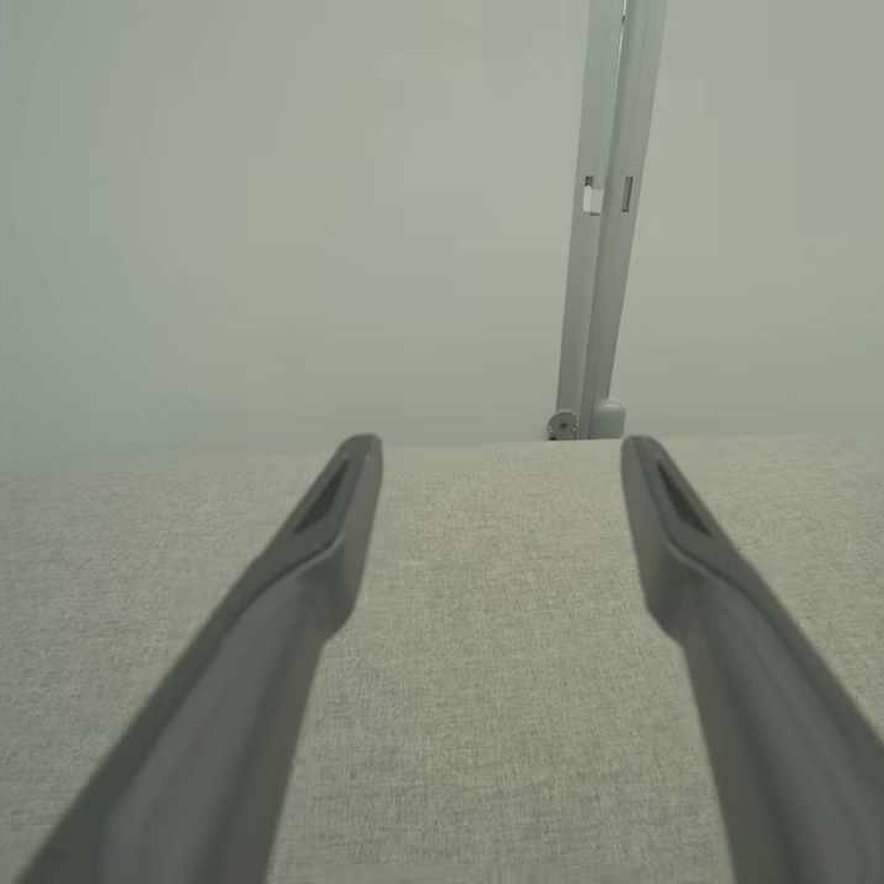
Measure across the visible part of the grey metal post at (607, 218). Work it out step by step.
Actual span ≈ 7.0 cm
Edge pixels: (572, 215), (636, 221)
Span in the image = √((636 - 572)² + (221 - 215)²) = 64 px
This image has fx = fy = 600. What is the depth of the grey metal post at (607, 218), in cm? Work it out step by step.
Distance = focal length · actual span / span in the image = 600 · 7.0 / 64 = 65.6 cm
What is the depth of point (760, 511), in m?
0.327
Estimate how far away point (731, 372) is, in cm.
73.2
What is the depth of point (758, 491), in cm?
34.8
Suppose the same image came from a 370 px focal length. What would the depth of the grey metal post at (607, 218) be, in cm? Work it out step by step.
Distance = focal length · actual span / span in the image = 370 · 7.0 / 64 = 40.5 cm
